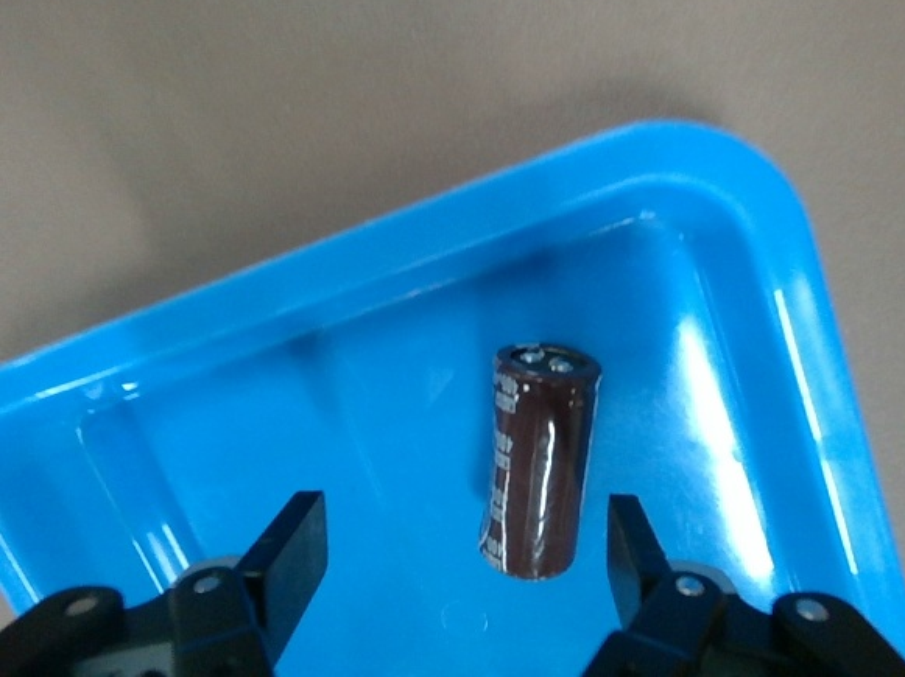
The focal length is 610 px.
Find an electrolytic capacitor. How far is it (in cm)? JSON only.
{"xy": [539, 456], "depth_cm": 15.6}
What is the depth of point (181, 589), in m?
0.109
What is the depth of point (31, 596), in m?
0.193
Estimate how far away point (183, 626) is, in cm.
9.7
